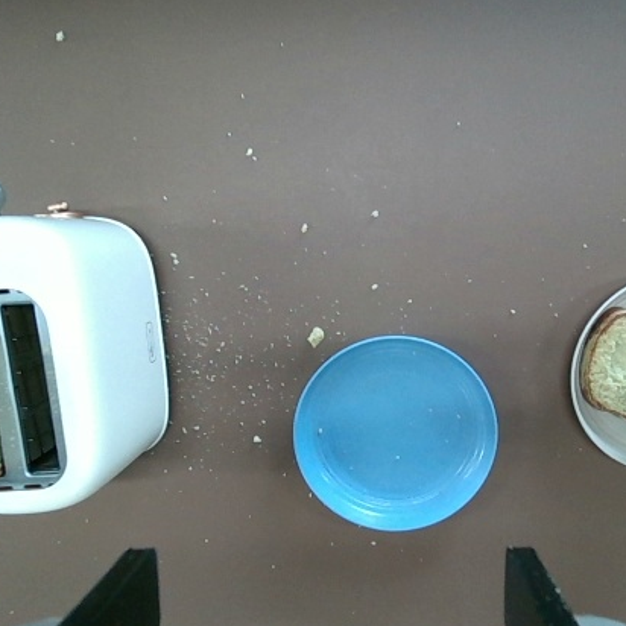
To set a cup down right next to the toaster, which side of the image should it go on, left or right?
left

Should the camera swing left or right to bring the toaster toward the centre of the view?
left

